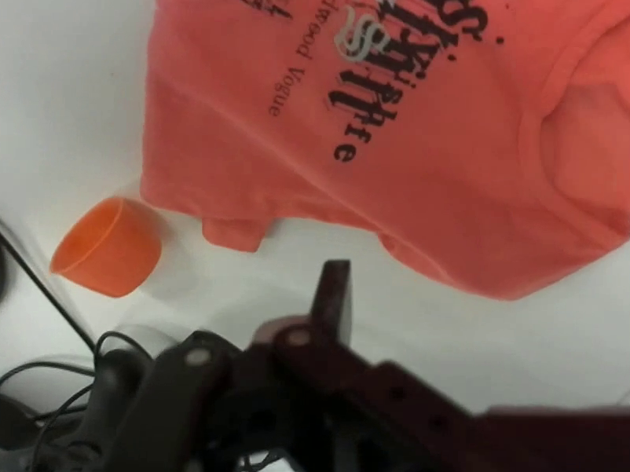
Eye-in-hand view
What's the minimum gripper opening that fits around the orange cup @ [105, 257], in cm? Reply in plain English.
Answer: The physical width of the orange cup @ [105, 257] comes out to 6.0 centimeters.
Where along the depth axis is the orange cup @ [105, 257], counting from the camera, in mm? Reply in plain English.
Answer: The orange cup @ [105, 257] is at a depth of 336 millimeters.
